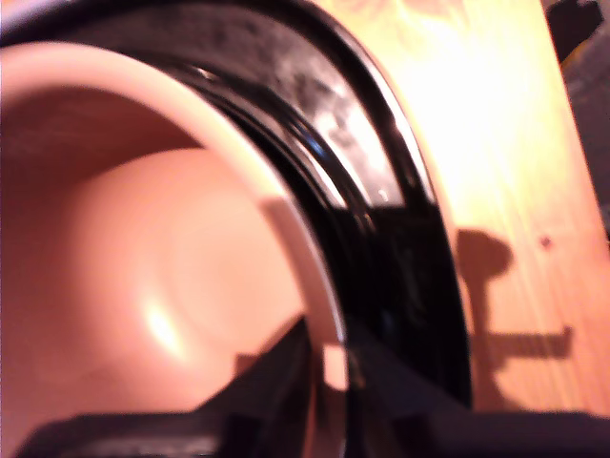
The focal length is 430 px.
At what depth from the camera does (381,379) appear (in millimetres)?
90

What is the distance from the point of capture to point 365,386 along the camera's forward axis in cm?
9.4

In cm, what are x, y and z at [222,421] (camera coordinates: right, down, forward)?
(-1.2, 2.7, 6.0)

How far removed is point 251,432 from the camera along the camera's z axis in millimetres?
70

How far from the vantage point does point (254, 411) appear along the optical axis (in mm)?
79

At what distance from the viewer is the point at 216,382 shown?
0.640 feet

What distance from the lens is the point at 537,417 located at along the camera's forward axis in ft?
0.184

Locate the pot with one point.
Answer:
(163, 286)

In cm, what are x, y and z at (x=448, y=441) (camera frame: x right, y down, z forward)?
(1.7, 2.6, 5.3)

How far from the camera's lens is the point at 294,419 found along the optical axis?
3.89 inches

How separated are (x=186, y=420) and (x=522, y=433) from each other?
43 mm

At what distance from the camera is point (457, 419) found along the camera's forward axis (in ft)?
0.186
